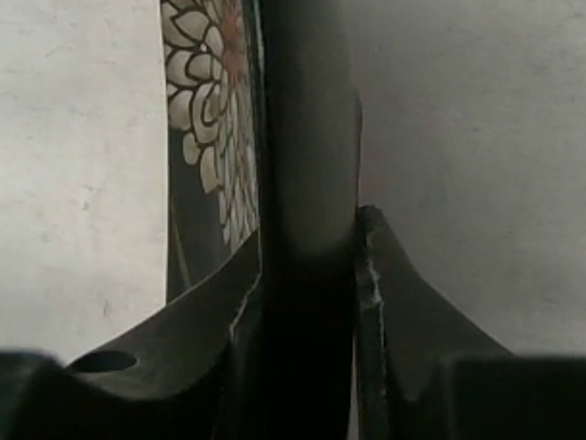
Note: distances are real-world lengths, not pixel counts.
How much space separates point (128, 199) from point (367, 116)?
0.12 metres

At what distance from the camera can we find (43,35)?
1.141 feet

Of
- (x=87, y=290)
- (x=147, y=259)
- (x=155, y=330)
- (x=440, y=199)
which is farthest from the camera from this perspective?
(x=87, y=290)

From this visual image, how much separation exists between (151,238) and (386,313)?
0.23 m

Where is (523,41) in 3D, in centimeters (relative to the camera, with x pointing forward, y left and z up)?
(22.2, -7.1, 5.4)

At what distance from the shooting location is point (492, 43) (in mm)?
228

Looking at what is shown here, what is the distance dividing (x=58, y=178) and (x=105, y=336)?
73mm

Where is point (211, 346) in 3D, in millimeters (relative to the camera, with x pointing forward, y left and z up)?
(84, 9, -13)

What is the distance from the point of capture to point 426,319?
9.1 centimetres

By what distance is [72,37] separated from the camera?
337mm

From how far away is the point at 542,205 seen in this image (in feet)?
0.73

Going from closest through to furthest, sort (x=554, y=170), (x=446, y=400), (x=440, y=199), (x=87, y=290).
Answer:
(x=446, y=400)
(x=554, y=170)
(x=440, y=199)
(x=87, y=290)

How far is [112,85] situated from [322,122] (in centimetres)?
23.1

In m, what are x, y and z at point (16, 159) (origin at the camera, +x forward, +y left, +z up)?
(0.362, 0.128, 0.029)

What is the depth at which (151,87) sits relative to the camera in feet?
1.02

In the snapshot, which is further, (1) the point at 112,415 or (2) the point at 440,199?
(2) the point at 440,199

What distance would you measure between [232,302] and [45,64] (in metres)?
0.28

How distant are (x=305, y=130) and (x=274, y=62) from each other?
11mm

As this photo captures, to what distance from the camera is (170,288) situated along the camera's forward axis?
303 millimetres

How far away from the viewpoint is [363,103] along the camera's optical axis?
10.06 inches

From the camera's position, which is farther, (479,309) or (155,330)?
(479,309)

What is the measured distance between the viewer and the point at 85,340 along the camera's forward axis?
34.1cm

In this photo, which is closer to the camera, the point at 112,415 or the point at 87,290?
the point at 112,415
